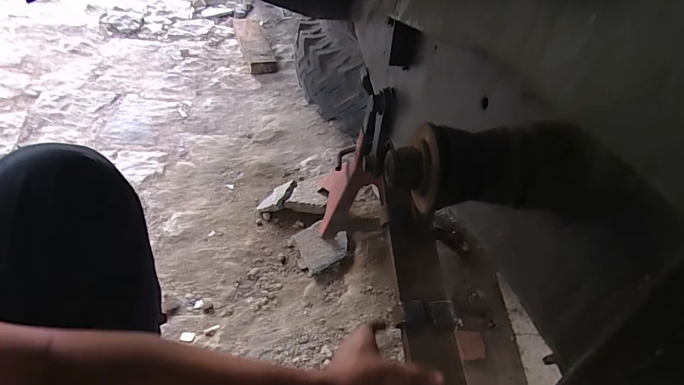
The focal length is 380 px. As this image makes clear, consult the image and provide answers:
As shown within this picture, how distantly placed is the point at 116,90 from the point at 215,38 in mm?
468

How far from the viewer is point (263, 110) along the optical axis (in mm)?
1249

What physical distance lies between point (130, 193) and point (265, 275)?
0.407 metres

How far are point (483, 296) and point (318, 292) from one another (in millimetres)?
340

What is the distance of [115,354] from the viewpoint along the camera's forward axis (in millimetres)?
302

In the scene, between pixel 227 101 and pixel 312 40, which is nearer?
pixel 312 40

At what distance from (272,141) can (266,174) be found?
158mm

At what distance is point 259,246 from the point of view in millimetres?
872

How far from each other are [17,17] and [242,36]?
0.785m

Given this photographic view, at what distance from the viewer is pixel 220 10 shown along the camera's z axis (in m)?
1.693

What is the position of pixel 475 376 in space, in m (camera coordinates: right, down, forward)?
(0.237, 0.327, 0.683)

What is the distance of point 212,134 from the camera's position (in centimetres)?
113.3

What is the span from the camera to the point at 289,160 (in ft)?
3.575

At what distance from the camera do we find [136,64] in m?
1.312

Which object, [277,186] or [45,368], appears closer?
[45,368]

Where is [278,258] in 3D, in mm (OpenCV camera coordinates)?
(-142, 147, 855)

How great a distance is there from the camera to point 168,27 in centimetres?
152.4

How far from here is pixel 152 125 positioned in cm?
110.8

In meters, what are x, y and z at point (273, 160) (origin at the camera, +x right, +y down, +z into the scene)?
(-0.191, -0.091, 1.076)

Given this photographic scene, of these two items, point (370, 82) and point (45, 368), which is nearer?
point (45, 368)

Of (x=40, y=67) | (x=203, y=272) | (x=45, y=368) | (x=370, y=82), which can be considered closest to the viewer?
(x=45, y=368)

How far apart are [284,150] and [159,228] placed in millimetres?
404

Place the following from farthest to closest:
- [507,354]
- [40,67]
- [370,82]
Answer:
[40,67] > [507,354] > [370,82]
